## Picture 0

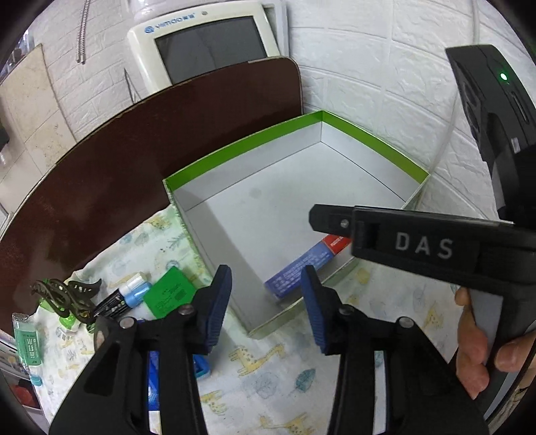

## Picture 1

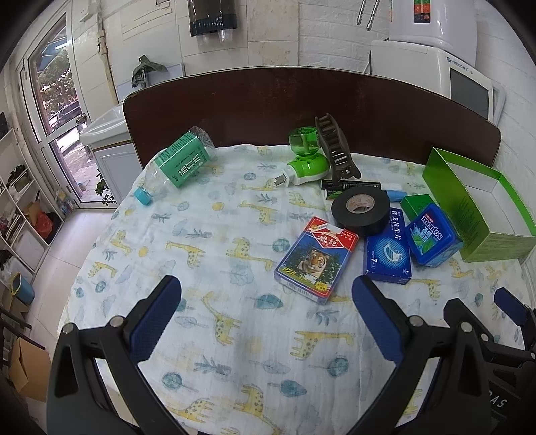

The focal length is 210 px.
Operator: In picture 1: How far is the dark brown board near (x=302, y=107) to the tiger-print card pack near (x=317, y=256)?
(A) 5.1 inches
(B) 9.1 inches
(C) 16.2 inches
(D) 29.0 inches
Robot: B
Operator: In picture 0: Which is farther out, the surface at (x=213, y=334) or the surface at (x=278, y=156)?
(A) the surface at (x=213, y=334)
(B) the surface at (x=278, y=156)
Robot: B
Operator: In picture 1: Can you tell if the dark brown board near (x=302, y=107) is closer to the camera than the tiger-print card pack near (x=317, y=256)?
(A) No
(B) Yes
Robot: A
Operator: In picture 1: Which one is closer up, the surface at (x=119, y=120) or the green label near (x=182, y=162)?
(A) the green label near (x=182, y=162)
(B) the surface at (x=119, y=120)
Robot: A
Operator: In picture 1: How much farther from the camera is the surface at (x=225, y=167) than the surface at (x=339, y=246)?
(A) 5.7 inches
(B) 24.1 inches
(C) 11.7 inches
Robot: A
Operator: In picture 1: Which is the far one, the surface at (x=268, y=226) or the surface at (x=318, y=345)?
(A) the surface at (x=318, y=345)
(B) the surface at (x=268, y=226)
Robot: B
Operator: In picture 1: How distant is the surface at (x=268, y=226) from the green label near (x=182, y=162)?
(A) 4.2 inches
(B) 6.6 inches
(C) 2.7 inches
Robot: B
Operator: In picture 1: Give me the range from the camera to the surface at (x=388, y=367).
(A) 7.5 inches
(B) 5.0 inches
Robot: B
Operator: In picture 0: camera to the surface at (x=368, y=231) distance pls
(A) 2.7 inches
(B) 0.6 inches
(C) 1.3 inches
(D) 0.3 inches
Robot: A
